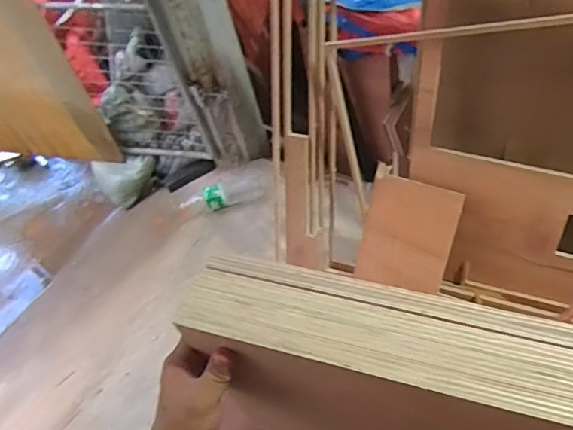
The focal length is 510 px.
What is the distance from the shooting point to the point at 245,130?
233.7 cm

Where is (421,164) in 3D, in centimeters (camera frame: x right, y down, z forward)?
(44.8, -16.6, 164.6)

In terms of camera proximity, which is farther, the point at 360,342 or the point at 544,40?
the point at 544,40

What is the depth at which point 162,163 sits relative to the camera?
2.555m

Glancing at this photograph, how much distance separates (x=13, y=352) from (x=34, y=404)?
0.292m

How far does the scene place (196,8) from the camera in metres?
1.939

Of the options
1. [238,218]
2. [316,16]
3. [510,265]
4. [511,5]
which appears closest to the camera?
[511,5]

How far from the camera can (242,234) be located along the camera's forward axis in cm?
225.1

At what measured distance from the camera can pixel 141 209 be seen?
102.01 inches

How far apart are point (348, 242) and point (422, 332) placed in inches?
69.29

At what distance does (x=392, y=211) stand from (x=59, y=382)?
139.1cm

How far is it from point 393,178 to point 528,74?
510 mm

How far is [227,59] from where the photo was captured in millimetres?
2116

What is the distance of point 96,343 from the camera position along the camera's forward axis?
212.0cm

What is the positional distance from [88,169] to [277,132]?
153.0 centimetres

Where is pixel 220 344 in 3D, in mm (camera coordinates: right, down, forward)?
(-54, 111, 437)

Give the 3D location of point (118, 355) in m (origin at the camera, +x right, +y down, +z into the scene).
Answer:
(-0.637, 0.550, 2.048)

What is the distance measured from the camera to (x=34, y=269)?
254.9 cm

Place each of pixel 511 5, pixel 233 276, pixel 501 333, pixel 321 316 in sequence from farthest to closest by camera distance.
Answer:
1. pixel 511 5
2. pixel 233 276
3. pixel 321 316
4. pixel 501 333

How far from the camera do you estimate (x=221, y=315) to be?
430 mm

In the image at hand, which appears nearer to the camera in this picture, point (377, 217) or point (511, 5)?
point (511, 5)

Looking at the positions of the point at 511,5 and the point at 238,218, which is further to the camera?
the point at 238,218

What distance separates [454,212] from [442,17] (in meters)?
0.576
